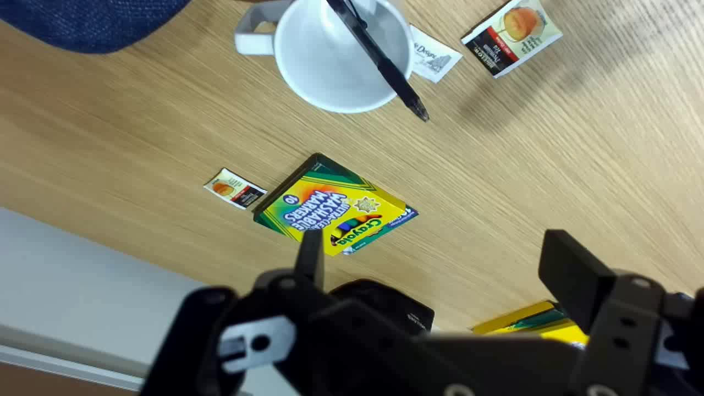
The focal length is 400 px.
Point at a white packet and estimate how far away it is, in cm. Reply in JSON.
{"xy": [434, 54], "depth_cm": 36.4}
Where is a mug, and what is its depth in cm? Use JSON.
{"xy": [324, 61], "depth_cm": 32.4}
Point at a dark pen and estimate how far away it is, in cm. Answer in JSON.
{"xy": [379, 61], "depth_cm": 28.7}
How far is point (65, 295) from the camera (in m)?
0.609
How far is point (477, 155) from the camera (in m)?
0.465
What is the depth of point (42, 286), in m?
0.596
